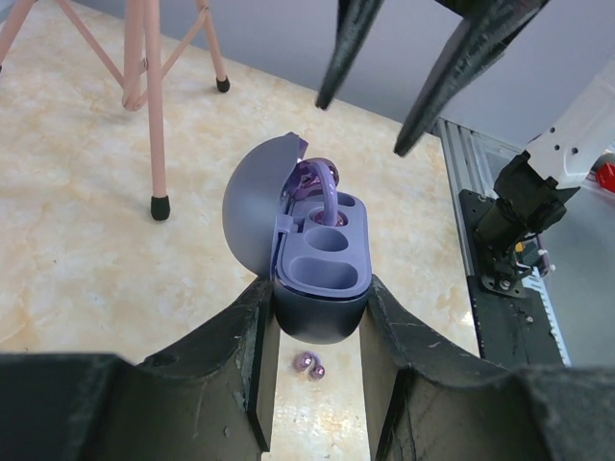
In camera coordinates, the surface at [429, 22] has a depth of 686 millimetres.
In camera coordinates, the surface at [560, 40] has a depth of 691 millimetres.
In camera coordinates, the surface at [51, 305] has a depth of 363 millimetres.
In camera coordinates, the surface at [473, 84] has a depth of 767 millimetres.
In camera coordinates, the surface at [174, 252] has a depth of 436 millimetres.
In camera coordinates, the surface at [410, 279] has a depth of 517 millimetres.
